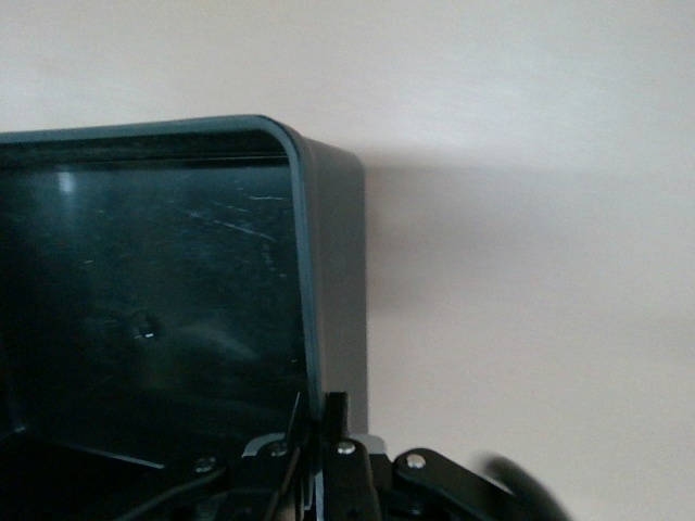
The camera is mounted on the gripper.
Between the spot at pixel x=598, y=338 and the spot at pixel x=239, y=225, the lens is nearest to the spot at pixel x=239, y=225.
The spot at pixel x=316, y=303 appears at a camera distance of 5.5 inches.
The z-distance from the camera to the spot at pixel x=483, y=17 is 10.4 inches.
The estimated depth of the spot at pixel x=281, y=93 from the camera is 11.6 inches.
